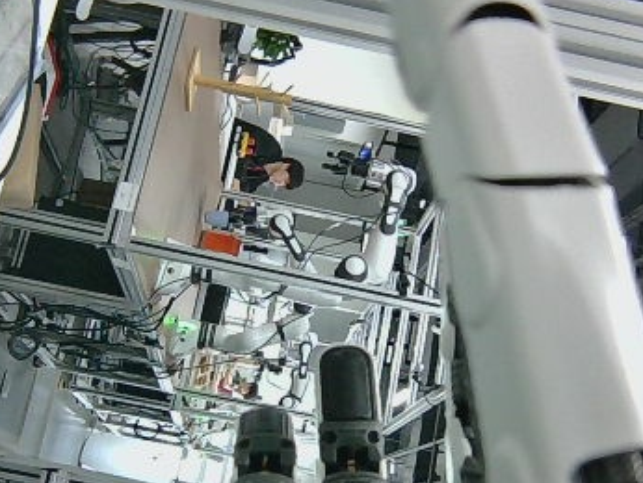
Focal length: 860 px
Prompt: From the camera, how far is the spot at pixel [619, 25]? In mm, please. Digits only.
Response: 572

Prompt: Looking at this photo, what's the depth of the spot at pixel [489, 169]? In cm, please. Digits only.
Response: 9.3

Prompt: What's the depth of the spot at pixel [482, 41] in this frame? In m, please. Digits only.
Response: 0.101

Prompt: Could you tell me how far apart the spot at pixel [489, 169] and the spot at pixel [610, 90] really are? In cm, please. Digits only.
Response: 51.7

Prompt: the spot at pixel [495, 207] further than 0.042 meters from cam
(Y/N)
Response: Y

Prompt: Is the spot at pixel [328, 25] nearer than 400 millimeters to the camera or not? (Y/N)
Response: N

